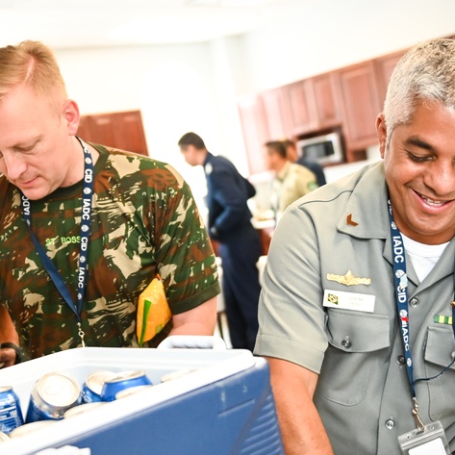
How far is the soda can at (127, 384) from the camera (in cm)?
97.7
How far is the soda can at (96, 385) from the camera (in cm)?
103.1
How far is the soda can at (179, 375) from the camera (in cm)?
93.2
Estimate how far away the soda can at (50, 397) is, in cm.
100.9
